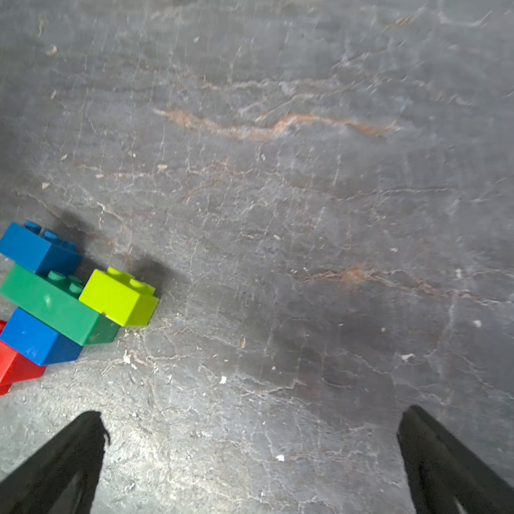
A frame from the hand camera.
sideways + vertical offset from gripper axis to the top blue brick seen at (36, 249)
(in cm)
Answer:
12.9 cm to the left / 1.3 cm up
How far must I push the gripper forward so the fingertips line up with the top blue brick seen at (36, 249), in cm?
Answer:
10.3 cm
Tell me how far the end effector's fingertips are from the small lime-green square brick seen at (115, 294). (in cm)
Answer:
11.4 cm
